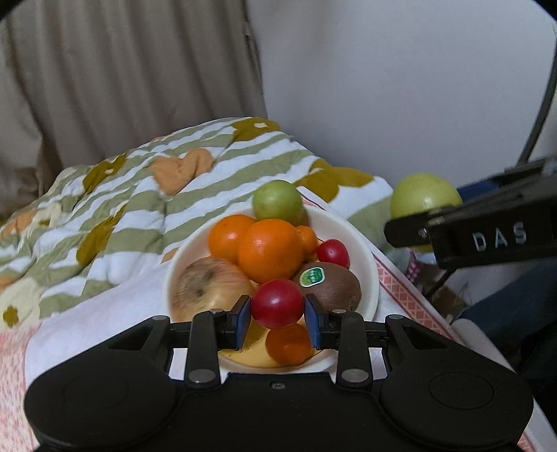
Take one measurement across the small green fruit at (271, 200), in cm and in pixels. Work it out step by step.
Physical size ≈ 5.1 cm
Endpoints: (253, 197), (302, 205)
Size in the image = √((302 − 253)² + (205 − 197)²) = 50 px
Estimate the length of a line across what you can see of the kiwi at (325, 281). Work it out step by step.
Physical size ≈ 5.8 cm
Endpoints: (303, 266), (359, 304)
Size in the image = √((359 − 303)² + (304 − 266)²) = 68 px
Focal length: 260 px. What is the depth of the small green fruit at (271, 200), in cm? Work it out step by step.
Depth = focal length × physical size / size in the image = 260 × 5.1 / 50 = 26.5 cm
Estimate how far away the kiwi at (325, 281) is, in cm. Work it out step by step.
Depth = focal length × physical size / size in the image = 260 × 5.8 / 68 = 22.2 cm
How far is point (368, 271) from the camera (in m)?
0.229
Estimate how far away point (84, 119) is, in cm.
89.0
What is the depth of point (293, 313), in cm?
14.3
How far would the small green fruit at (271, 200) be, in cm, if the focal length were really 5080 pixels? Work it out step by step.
Depth = focal length × physical size / size in the image = 5080 × 5.1 / 50 = 518.2 cm
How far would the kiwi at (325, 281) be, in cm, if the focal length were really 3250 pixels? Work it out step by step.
Depth = focal length × physical size / size in the image = 3250 × 5.8 / 68 = 277.2 cm
